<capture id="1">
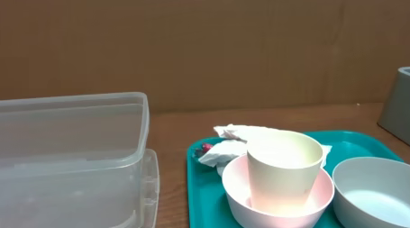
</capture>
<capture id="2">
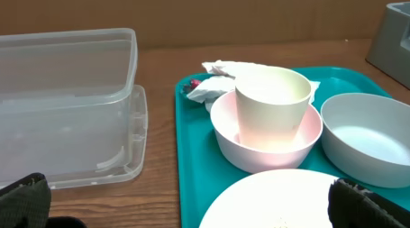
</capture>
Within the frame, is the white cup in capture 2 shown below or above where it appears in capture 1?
above
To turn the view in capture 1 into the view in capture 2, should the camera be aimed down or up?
down
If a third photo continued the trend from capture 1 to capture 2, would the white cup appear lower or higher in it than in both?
higher
